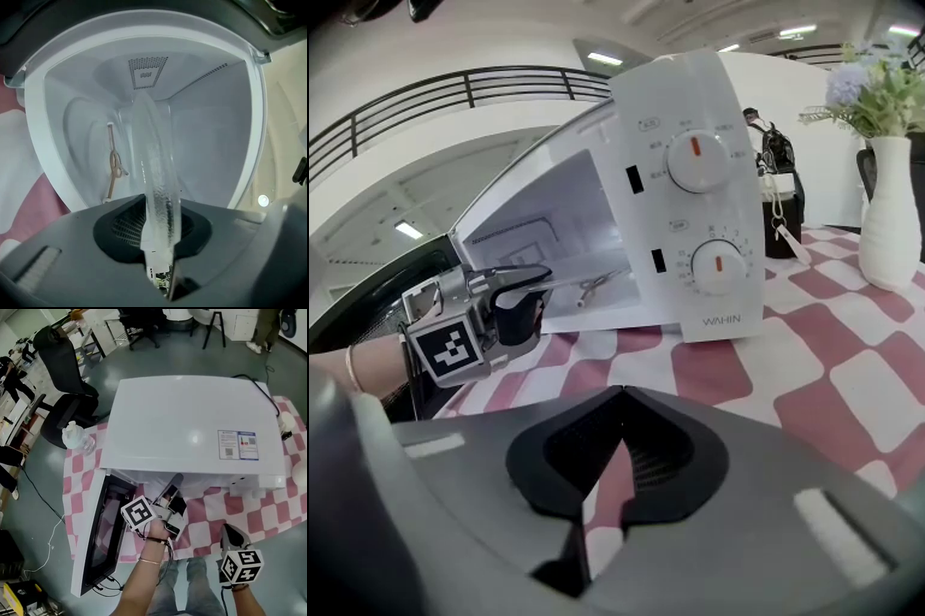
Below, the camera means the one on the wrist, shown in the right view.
Looking at this photo, is the control panel seen at (x=700, y=180) farther from the camera than pixel (x=485, y=401)? (Y/N) N
From the viewpoint of this shot, is pixel (x=717, y=204) under 2 in away? (Y/N) N
Give me the direct distance from pixel (x=717, y=204) to pixel (x=571, y=314). A rough figure will do. Roughly 10 in
From the camera, how far is pixel (x=480, y=298)? A rough figure will do. Roughly 6 in
Please determine how far apart the control panel seen at (x=700, y=180) and pixel (x=465, y=368) are. A rough figure will do. Roughly 9 in
i need the depth for pixel (x=571, y=314)
A rough figure will do. Roughly 11 in
1.2 in: is pixel (x=521, y=430) farther than that from the camera? (Y/N) Y
How far does pixel (x=749, y=176) lie from the point of view of this shot? A rough figure will do. Roughly 3 in
